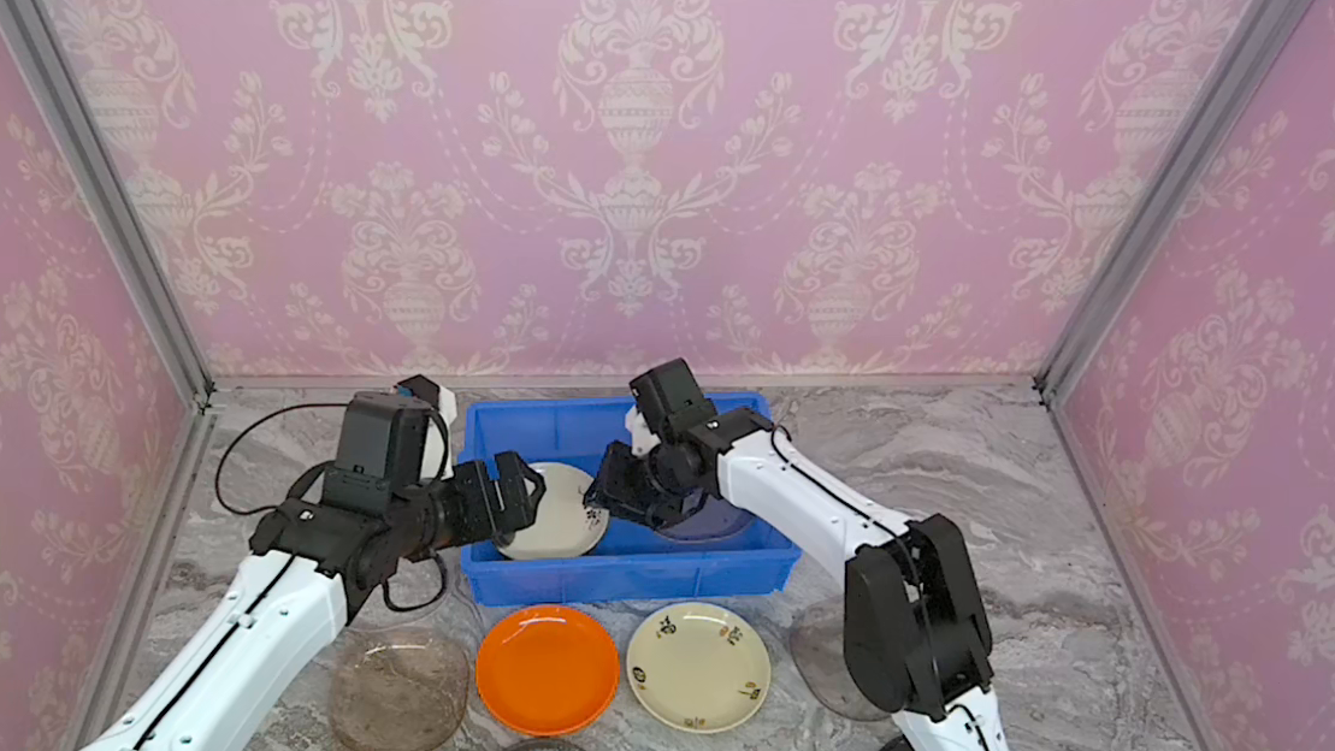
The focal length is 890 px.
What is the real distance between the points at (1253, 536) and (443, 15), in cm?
98.3
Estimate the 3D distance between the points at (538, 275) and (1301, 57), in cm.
82.0
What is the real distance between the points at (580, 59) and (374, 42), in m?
0.211
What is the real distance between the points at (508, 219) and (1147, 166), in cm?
73.5
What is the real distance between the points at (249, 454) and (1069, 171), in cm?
104.9
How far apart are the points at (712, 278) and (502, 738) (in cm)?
61.5
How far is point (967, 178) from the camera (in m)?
1.030
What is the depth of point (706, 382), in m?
1.260
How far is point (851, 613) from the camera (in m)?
0.660
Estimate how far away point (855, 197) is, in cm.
104.8
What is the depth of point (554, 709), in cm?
92.6
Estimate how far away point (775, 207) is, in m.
1.059
